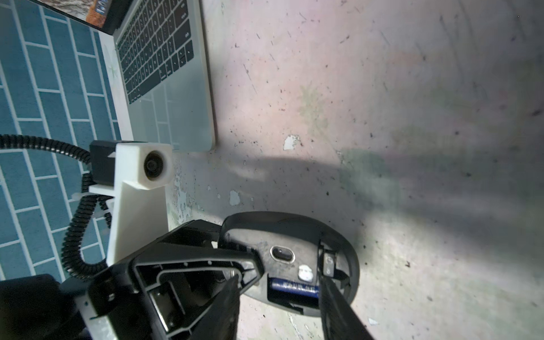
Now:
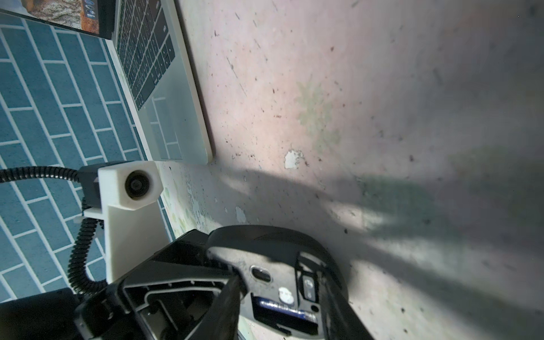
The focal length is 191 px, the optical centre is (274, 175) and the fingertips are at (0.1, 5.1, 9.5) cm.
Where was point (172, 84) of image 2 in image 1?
[185, 80]
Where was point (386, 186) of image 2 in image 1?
[356, 155]
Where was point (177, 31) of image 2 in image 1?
[200, 38]
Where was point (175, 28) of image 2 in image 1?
[199, 36]
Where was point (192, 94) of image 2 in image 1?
[205, 90]
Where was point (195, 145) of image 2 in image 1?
[199, 134]
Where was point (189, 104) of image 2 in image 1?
[201, 98]
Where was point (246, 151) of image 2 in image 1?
[249, 138]
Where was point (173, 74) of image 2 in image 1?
[187, 72]
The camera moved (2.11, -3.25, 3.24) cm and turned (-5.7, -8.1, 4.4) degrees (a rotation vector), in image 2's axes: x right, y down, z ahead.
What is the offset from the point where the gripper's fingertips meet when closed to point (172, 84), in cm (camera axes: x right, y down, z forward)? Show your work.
In image 1: (185, 80)
Lens distortion: small
Corrected for the turn = (185, 80) rotated by (5.7, 8.1, -4.4) degrees = (205, 68)
Parallax in x = 205 - 172 = 33 px
Pixels from centre = 205 - 274 = -69 px
Depth = (focal length * move right - pixels from centre * move ahead) / parallax = (191 * 2.11 - (-69) * 3.24) / 33 = (403.01 - (-223.56)) / 33 = 626.57 / 33 = 19.0 cm
Right of the camera ≈ -10.1 cm
Down from the camera ≈ -8.6 cm
Offset = (right, down, depth) - fingertips = (-10.1, -8.6, 19.0) - (0.1, 5.1, 9.5) = (-10.2, -13.7, 9.5) cm
Between the fingers? no
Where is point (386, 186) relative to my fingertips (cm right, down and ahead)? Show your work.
In image 1: (356, 155)
Lens distortion: small
Corrected for the turn = (356, 155) rotated by (5.7, 8.1, -4.4) degrees = (389, 125)
Parallax in y = 125 - 186 = -61 px
Pixels from centre = 125 - 175 = -50 px
Depth = (focal length * move down - pixels from centre * move ahead) / parallax = (191 * (-3.25) - (-50) * 3.24) / (-61) = (-620.75 - (-162)) / (-61) = -458.75 / (-61) = 7.5 cm
Right of the camera = (x - centre x) * depth / focal length = (386 - 274) * 7.5 / 191 = 4.4 cm
Down from the camera = (y - centre y) * depth / focal length = (186 - 175) * 7.5 / 191 = 0.4 cm
Offset = (right, down, depth) - fingertips = (4.4, 0.4, 7.5) - (0.1, 5.1, 9.5) = (4.3, -4.7, -2.0) cm
Between the fingers? no
